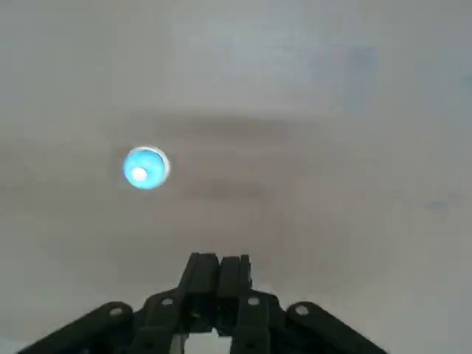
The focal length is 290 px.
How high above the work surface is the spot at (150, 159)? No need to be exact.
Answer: 26mm
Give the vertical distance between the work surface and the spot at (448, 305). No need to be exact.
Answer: 0mm
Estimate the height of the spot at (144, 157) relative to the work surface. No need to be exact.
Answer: 27mm
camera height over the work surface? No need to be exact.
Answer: 412mm
